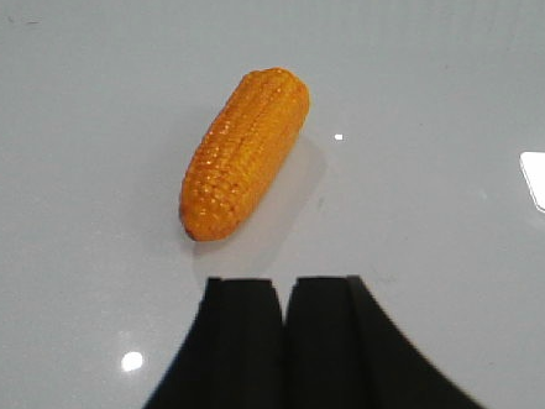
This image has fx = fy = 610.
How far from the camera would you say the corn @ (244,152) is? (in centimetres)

The depth is 32.2 centimetres.

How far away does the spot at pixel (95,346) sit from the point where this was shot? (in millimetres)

It's about 280 millimetres away.

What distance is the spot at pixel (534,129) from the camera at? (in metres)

0.407 metres.

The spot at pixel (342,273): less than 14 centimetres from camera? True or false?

False.

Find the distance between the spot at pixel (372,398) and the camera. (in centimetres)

About 8.3 centimetres.

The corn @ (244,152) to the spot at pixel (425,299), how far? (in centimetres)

They're about 11.8 centimetres apart.

